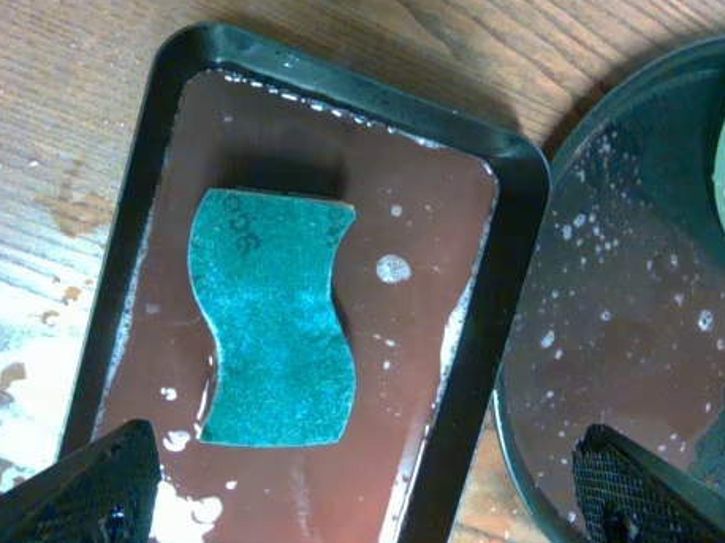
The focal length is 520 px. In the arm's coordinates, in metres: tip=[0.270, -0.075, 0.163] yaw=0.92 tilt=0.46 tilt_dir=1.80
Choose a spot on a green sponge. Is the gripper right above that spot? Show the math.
Green sponge: pixel (273, 318)
Spot straight below the gripper: (268, 312)
Gap right in the image ≈ 0.002 m
Gap up in the image ≈ -0.003 m
Image right, in the arm's axes = (cos(yaw), sin(yaw)) = (cos(0.92), sin(0.92)) = (0.606, 0.796)
Image up, in the arm's axes = (-sin(yaw), cos(yaw)) = (-0.796, 0.606)
Move = gap right × image right + gap up × image up = 0.002 × (0.606, 0.796) + (-0.003) × (-0.796, 0.606) = (0.004, 0.000) m
New position = tip + move = (0.270, -0.075) + (0.004, 0.000) = (0.274, -0.075) m
Length of the move = √(0.004² + 0.000²) = 0.004 m
Lined up (within 0.02 m)? 0.004 < 0.02, so yes
